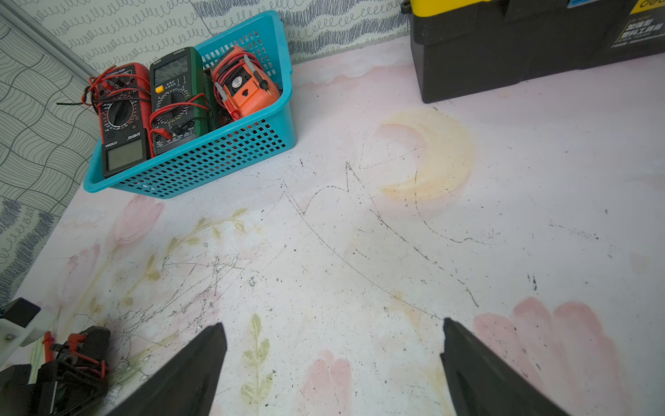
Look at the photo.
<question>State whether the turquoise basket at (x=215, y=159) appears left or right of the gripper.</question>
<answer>left</answer>
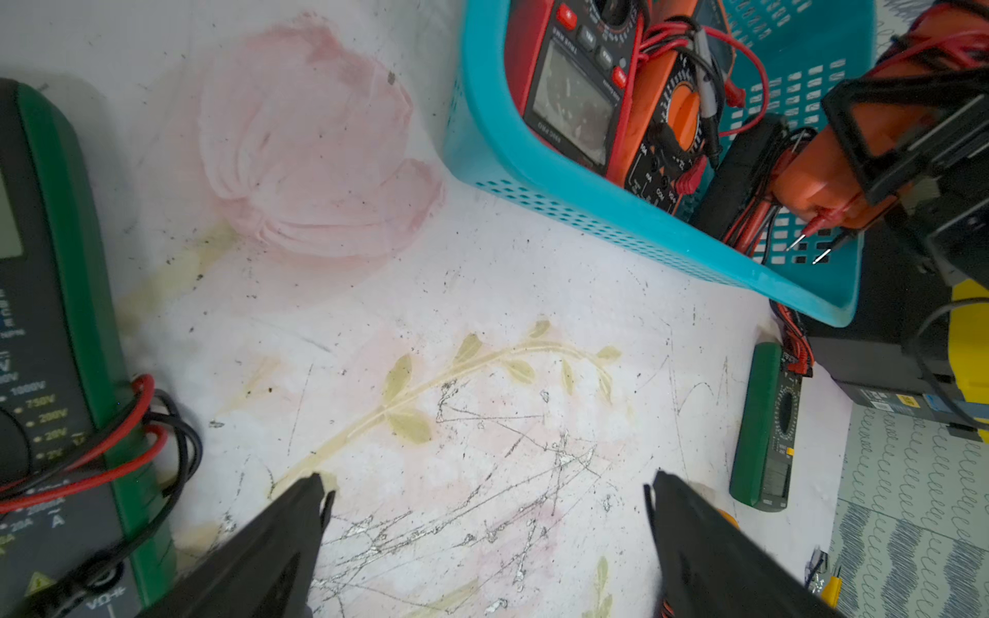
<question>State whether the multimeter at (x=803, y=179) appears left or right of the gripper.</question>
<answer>right</answer>
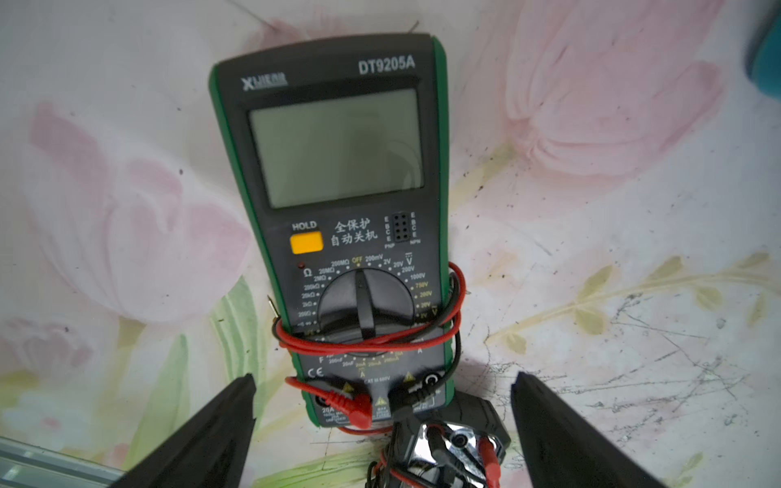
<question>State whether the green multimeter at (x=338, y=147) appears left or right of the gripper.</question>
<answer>left</answer>
